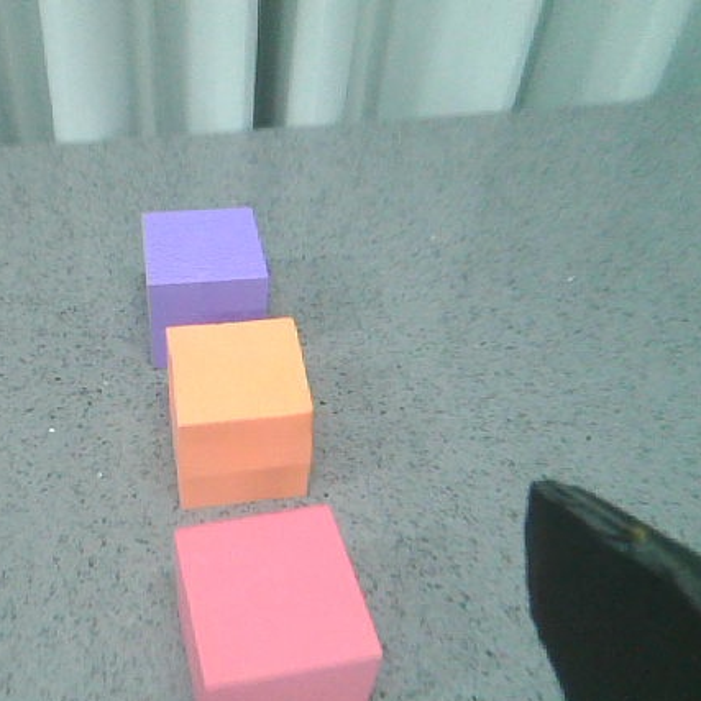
Input: If this image were split down the middle into two tiles, which tile would hold the purple cube at (204, 255), left or right?
Output: Left.
Input: Suppose a robot must pull the orange cube at (240, 398), not push it, so it lines up with the image centre. Which side of the orange cube at (240, 398) should the gripper hold, right or left?
Output: Right.
Input: Which way should the wrist camera pan, right or left, to push the purple cube at (204, 255) out of the image soonest?
Output: Right.
